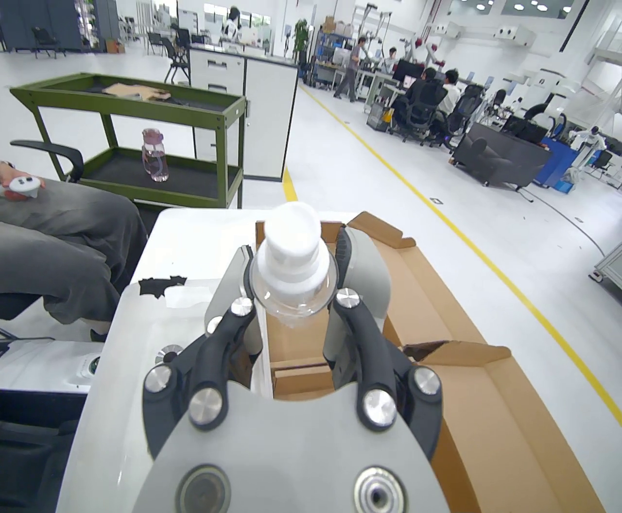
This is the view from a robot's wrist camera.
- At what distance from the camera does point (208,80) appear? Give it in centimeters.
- approximately 155.1 centimeters
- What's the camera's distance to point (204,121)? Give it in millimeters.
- approximately 728 millimeters
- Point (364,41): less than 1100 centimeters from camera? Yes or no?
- yes
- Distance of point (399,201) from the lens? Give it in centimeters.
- approximately 219.2 centimeters
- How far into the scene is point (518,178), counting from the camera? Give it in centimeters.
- approximately 305.7 centimeters
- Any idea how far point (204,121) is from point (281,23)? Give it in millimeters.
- approximately 6946 millimeters
